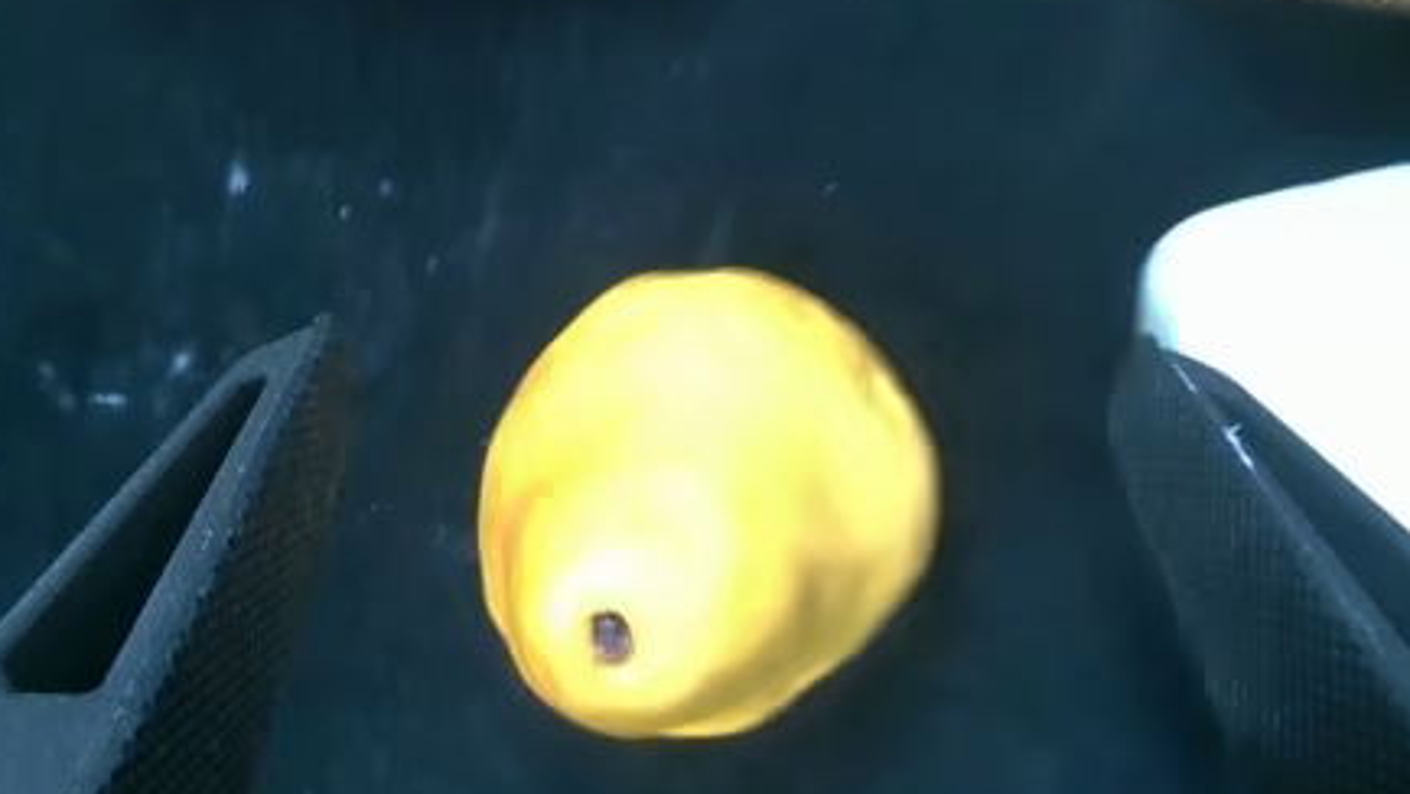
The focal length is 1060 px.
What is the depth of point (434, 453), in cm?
19.8
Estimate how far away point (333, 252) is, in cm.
20.1
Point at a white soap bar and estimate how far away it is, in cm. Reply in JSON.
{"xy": [1392, 392], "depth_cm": 16.4}
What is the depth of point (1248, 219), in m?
0.17
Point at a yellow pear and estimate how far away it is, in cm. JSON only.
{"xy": [708, 502], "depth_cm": 12.6}
